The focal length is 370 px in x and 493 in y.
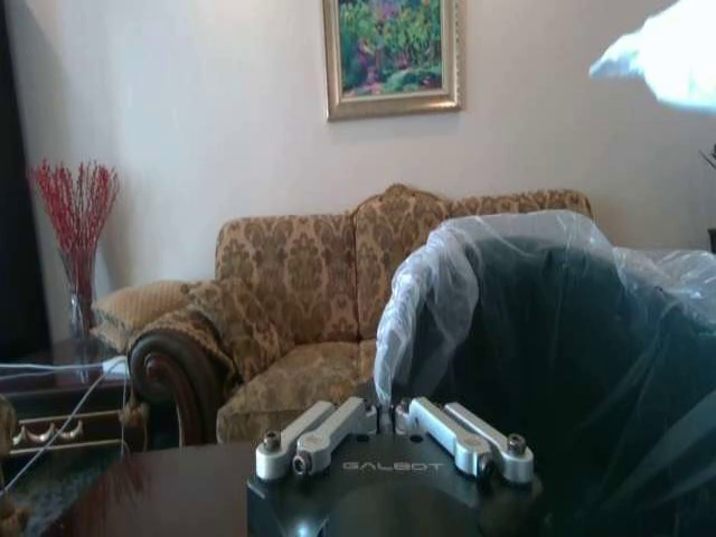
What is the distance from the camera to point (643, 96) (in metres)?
2.253

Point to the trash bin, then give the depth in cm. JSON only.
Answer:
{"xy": [558, 337], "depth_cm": 28.8}

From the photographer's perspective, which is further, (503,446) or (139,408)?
(139,408)

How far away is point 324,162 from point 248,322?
97.4 cm

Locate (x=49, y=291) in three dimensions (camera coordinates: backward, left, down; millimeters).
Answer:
(-2244, 1945, 98)

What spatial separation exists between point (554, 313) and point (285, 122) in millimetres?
2150

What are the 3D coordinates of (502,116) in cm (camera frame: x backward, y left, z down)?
(-225.5, -87.1, -71.7)

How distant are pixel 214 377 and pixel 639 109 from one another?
2.693 m

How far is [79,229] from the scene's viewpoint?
2.068m

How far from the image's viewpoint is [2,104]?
6.762ft

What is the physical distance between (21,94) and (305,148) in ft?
5.592

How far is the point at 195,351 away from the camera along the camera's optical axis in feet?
4.543

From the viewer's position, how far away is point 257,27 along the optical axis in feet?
7.165

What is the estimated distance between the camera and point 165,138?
7.235ft

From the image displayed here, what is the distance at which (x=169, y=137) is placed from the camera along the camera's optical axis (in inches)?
86.86

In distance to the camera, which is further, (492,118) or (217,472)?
(492,118)

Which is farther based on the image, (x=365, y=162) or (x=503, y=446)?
(x=365, y=162)

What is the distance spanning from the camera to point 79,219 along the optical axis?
208.0cm
